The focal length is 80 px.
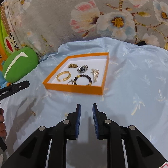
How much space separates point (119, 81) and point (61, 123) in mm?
193

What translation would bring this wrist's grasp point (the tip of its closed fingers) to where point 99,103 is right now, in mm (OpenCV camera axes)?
(32, 5, 51)

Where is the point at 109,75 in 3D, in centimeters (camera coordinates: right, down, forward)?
(7.9, -2.6, 24.4)

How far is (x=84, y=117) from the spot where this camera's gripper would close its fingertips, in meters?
0.047

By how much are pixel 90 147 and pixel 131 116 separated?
0.102m

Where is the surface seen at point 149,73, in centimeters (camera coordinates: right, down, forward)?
(23.2, -4.0, 21.1)

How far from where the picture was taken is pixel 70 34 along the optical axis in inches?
16.51

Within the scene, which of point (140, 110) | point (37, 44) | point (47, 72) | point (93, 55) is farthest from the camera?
point (37, 44)

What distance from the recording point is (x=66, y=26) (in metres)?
0.373

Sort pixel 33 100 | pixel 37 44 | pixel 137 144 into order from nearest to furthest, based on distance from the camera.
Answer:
pixel 137 144
pixel 33 100
pixel 37 44

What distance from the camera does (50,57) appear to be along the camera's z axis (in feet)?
1.638

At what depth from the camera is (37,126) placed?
0.525 ft

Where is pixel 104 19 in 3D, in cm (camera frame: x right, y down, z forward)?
(10.1, -33.3, 30.4)

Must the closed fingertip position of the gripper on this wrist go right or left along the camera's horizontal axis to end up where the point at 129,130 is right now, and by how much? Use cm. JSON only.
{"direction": "right", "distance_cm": 3.8}

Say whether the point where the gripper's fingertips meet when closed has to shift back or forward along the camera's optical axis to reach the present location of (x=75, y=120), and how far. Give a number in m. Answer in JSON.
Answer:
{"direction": "back", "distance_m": 0.047}

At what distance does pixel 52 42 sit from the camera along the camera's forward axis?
469 millimetres

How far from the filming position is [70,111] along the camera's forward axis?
7.19 inches

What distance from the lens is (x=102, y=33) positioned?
37.8cm

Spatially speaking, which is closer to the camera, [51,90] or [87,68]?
[51,90]

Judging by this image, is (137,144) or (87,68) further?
(87,68)

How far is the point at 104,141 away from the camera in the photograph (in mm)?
114

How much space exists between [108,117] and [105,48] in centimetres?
32.4

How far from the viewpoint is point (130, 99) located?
0.166m

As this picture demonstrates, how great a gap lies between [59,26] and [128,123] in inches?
21.46

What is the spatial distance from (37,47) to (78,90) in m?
0.552

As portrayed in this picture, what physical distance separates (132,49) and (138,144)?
37.6 cm

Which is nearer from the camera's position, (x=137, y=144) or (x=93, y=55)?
(x=137, y=144)
